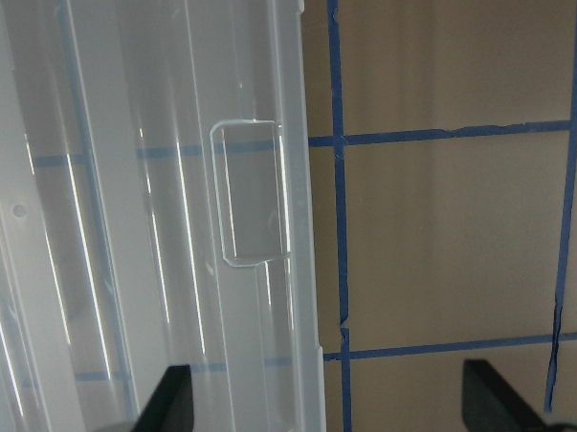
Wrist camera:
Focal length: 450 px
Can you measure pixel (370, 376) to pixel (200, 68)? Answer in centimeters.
37.5
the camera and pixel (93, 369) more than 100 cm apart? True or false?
False
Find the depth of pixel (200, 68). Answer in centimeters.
41.3
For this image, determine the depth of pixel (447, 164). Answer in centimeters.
44.6
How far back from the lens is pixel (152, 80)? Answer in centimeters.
41.4
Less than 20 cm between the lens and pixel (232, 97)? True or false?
False
